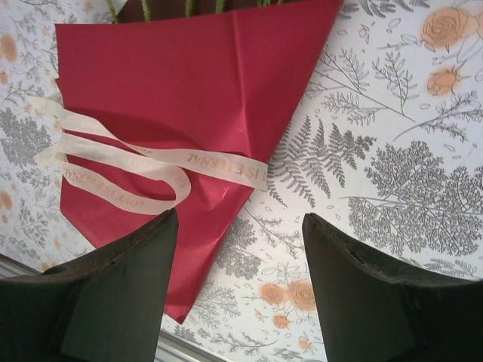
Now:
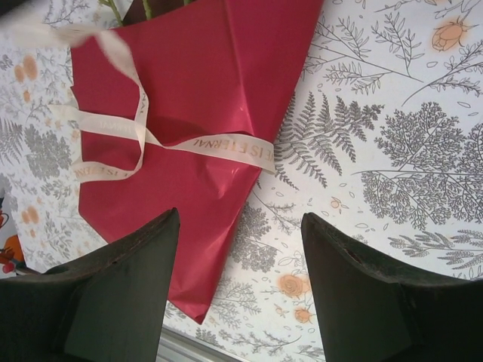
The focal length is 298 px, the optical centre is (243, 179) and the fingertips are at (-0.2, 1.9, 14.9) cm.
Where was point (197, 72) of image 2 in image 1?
[195, 86]
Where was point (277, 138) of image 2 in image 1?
[271, 157]
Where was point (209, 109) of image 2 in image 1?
[205, 123]
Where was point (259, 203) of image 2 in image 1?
[248, 215]
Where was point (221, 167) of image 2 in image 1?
[214, 183]
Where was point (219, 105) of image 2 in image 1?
[217, 123]
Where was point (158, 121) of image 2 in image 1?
[150, 128]
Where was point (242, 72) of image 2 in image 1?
[245, 96]
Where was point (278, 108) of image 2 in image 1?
[276, 131]
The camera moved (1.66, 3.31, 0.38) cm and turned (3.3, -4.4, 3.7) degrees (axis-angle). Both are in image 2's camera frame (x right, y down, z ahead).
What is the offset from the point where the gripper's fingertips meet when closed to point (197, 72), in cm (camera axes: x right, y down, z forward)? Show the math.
Match in image 1: (195, 86)
Lens distortion: small
With the camera's turn undone = (195, 86) rotated by (-3.3, 4.4, -3.7) degrees = (214, 108)
Disparity in y = 108 - 72 = 36 px
Pixels from centre = 108 - 179 = -71 px
Depth = (focal length · move down - pixels from centre · move ahead) / disparity = (298 · 3.31 - (-71) · 0.38) / 36 = (986.38 - (-26.98)) / 36 = 1013.36 / 36 = 28.1 cm
Right of the camera = (x - centre x) · depth / focal length = (197 - 243) · 28.1 / 298 = -4.3 cm
Down from the camera = (y - centre y) · depth / focal length = (72 - 179) · 28.1 / 298 = -10.1 cm
From the fingertips = (right, down, depth) - fingertips = (-4.3, -10.1, 28.1) - (-0.2, 1.9, 14.9) = (-4.1, -12.0, 13.2) cm
Between the fingers? no
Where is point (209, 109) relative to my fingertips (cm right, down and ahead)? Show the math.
Match in image 1: (205, 123)
Lens distortion: small
With the camera's turn undone = (205, 123) rotated by (-3.3, 4.4, -3.7) degrees = (225, 143)
Disparity in y = 143 - 109 = 34 px
Pixels from centre = 143 - 179 = -36 px
Depth = (focal length · move down - pixels from centre · move ahead) / disparity = (298 · 3.31 - (-36) · 0.38) / 34 = (986.38 - (-13.68)) / 34 = 1000.06 / 34 = 29.4 cm
Right of the camera = (x - centre x) · depth / focal length = (209 - 243) · 29.4 / 298 = -3.4 cm
Down from the camera = (y - centre y) · depth / focal length = (109 - 179) · 29.4 / 298 = -6.9 cm
From the fingertips = (right, down, depth) - fingertips = (-3.4, -6.9, 29.4) - (-0.2, 1.9, 14.9) = (-3.2, -8.8, 14.5) cm
Between the fingers? no
